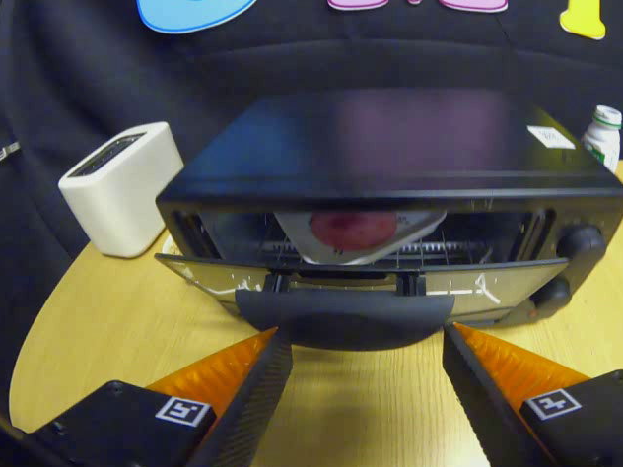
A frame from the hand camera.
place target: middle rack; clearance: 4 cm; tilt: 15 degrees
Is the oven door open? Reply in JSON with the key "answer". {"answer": "yes"}
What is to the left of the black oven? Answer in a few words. A white toaster
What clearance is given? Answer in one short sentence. The clearance given is 4 cm.
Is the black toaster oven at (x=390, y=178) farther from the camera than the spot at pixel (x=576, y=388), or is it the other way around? The black toaster oven at (x=390, y=178).
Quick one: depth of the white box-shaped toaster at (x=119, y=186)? ~39.7 centimetres.
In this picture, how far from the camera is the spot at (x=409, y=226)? ~25.3 centimetres.
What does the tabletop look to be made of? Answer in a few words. Light-coloured wood
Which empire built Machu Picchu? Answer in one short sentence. Machu Picchu was built by the Inca Empire.
